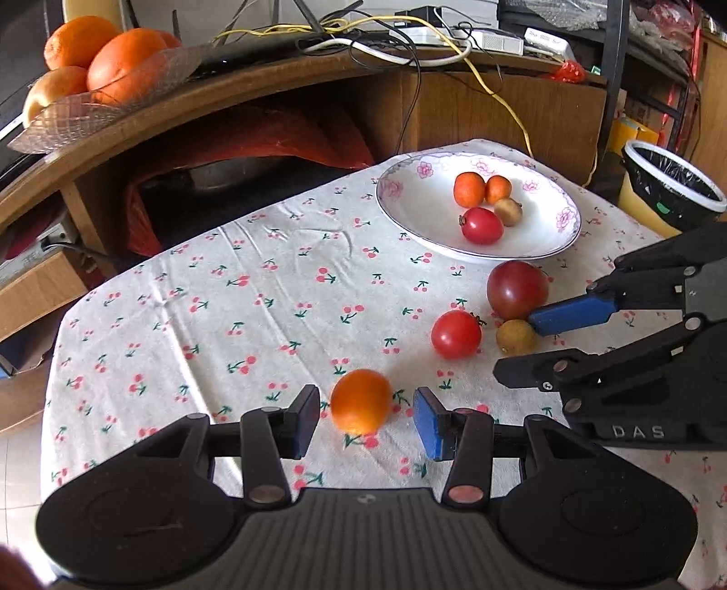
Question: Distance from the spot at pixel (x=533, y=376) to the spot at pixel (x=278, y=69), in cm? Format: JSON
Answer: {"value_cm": 32.2}

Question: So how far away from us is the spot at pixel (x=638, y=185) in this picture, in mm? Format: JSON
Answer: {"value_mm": 436}

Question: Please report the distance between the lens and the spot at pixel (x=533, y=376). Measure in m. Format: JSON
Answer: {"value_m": 0.149}

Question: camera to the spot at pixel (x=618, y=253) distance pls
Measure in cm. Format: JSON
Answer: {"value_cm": 24.9}

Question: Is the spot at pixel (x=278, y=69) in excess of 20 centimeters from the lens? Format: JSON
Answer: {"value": true}

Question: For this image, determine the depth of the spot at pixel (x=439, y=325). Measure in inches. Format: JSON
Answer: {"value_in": 7.4}

